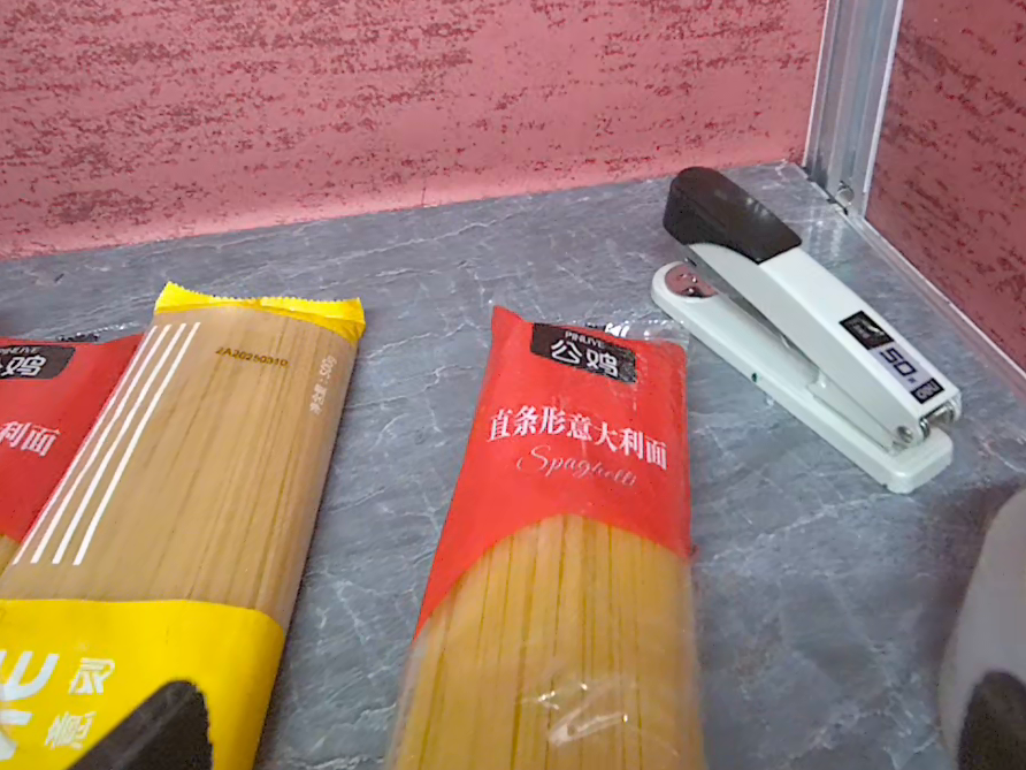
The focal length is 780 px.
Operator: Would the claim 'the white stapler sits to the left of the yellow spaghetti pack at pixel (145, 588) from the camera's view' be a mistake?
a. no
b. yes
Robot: b.
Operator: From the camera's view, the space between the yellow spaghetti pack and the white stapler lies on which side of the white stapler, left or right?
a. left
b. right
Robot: a.
